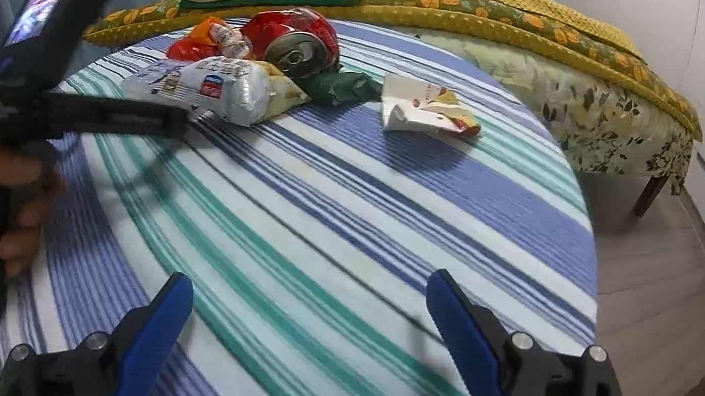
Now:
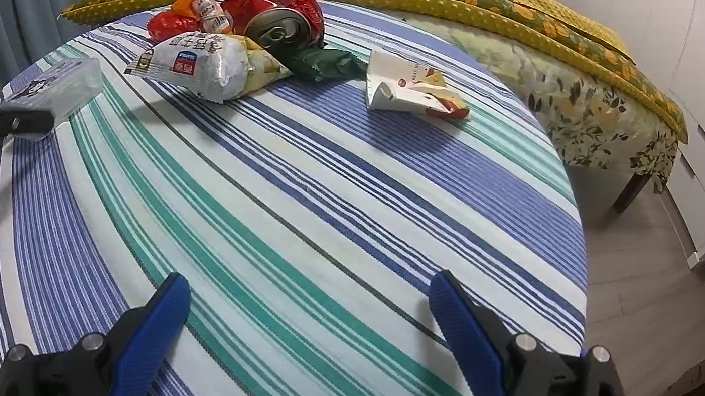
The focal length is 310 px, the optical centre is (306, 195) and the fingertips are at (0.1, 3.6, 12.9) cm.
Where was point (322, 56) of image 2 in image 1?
[339, 80]
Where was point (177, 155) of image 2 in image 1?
[206, 180]
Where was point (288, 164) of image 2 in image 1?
[309, 186]
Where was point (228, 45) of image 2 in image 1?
[253, 71]
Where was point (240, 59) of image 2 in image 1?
[264, 85]
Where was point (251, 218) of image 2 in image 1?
[276, 238]
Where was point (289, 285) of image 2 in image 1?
[312, 299]
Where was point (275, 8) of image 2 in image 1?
[292, 33]
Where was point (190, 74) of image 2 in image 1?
[217, 98]
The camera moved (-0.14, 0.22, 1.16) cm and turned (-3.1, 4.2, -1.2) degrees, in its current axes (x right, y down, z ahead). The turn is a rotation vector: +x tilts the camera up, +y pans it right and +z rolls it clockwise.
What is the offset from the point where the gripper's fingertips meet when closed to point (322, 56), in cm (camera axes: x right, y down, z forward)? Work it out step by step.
Match in image 1: (339, 80)
Lens distortion: small
Corrected for the turn = (339, 80) rotated by (3.1, -4.2, 1.2) degrees = (319, 62)
Shift in y = 62 − 56 = 6 px, too small to triangulate
Depth ≈ 22.2 cm
Right of the camera ≈ 1.2 cm
Down from the camera ≈ -10.8 cm
Offset = (right, down, depth) − fingertips = (1.2, -10.8, 22.2) − (0.1, 3.6, 12.9) = (1.1, -14.4, 9.3) cm
Between the fingers? no
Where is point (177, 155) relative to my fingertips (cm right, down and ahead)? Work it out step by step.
Match in image 1: (206, 180)
Lens distortion: small
Corrected for the turn = (206, 180) rotated by (3.1, -4.2, 1.2) degrees = (180, 160)
Shift in y = 160 − 155 = 5 px, too small to triangulate
Depth ≈ 16.9 cm
Right of the camera ≈ -7.6 cm
Down from the camera ≈ -2.3 cm
Offset = (right, down, depth) − fingertips = (-7.6, -2.3, 16.9) − (0.1, 3.6, 12.9) = (-7.7, -5.9, 4.0) cm
Between the fingers? no
